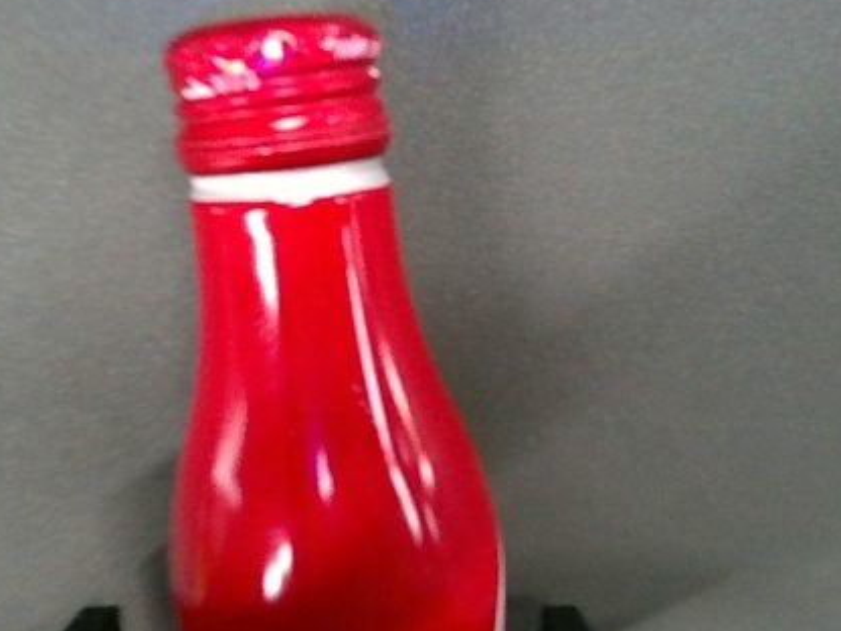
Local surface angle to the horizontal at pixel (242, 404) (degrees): 31°
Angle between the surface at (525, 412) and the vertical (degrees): 90°
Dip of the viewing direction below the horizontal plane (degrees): 75°
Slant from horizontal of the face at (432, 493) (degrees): 38°
